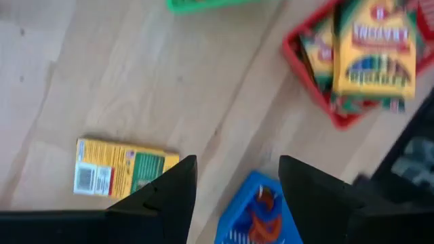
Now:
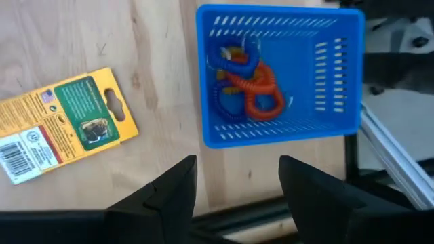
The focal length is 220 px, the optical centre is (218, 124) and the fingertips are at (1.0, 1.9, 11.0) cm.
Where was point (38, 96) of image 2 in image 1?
[124, 151]
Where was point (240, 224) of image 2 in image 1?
out of view
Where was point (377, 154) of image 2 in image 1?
out of view
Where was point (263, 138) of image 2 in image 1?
out of view
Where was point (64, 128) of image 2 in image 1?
[126, 177]
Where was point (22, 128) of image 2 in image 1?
[101, 163]
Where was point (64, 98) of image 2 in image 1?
[139, 161]
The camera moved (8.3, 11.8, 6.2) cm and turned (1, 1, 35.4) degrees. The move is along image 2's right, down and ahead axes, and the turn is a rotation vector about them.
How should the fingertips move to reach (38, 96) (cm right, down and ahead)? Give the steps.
In image 1: (124, 151)
Lens distortion: small
Corrected for the turn = (124, 151) rotated by (-1, -1, -35.4) degrees = (154, 206)
Disparity in x = 154 − 38 = 116 px
Pixels from centre = 154 − 218 = -64 px
Depth = (focal length × move right − pixels from centre × move ahead) ÷ disparity = (220 × 8.3 − (-64) × 6.2) ÷ 116 = (1826 − (-396.8)) ÷ 116 = 2222.8 ÷ 116 = 19.2 cm
Right of the camera ≈ -16.0 cm
Down from the camera ≈ -2.4 cm
Offset = (right, down, depth) − fingertips = (-16.0, -2.4, 19.2) − (1.0, 1.9, 11.0) = (-17.0, -4.3, 8.2) cm
Would closing now pinch that exact spot? no
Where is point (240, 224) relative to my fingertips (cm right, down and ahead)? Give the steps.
In image 1: out of view, so can't triangulate
Depth ≈ 25.8 cm
Right of the camera = (x − centre x) × depth ÷ focal length = (240 − 218) × 25.8 ÷ 220 = 2.6 cm
Down from the camera = (y − centre y) × depth ÷ focal length = (224 − 124) × 25.8 ÷ 220 = 11.7 cm
Offset = (right, down, depth) − fingertips = (2.6, 11.7, 25.8) − (1.0, 1.9, 11.0) = (1.6, 9.8, 14.8) cm
Would closing now pinch that exact spot? no
